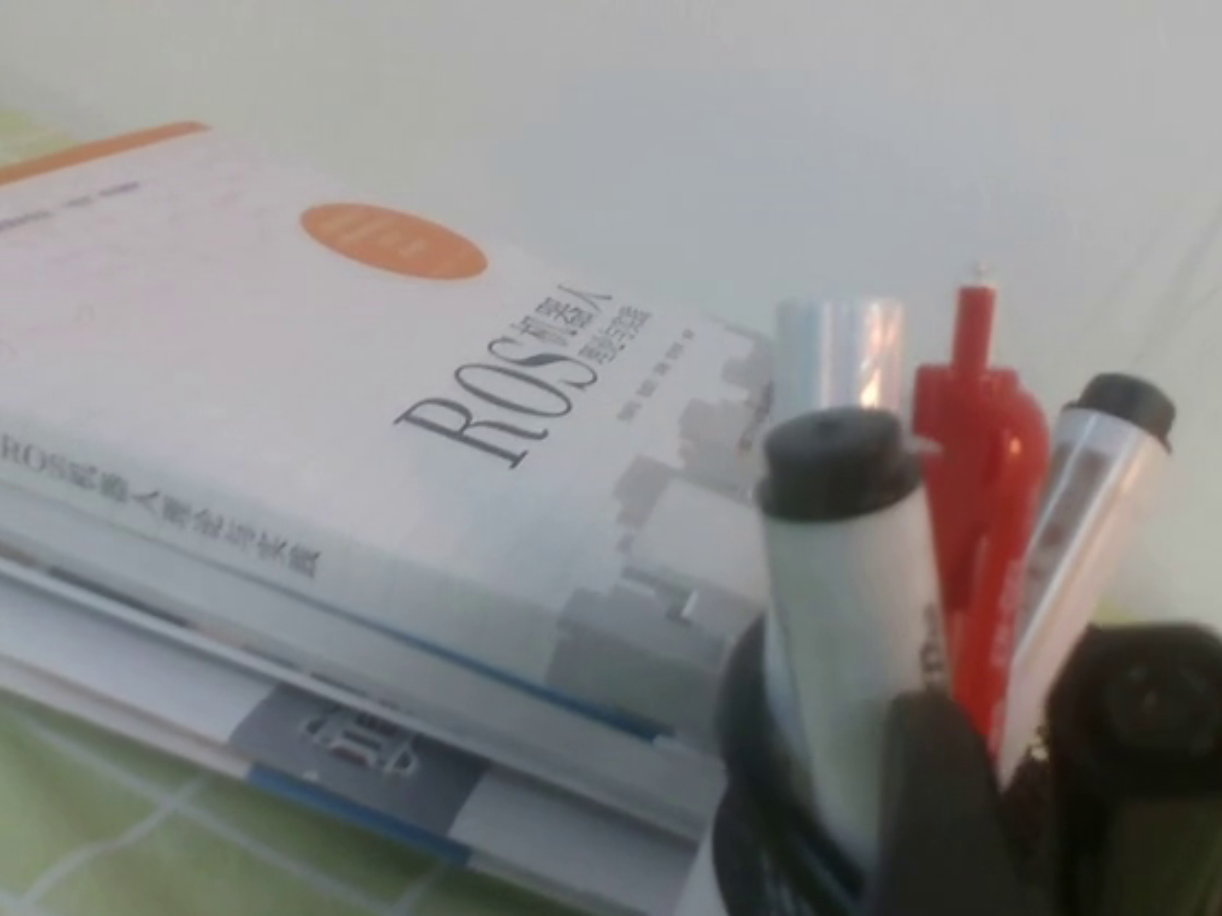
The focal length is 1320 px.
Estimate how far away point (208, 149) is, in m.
0.383
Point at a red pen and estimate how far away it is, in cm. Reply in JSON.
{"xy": [984, 425], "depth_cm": 14.6}
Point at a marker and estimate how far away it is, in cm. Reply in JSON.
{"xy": [842, 501], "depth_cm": 11.8}
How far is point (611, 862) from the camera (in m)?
0.244
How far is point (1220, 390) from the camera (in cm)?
42.9
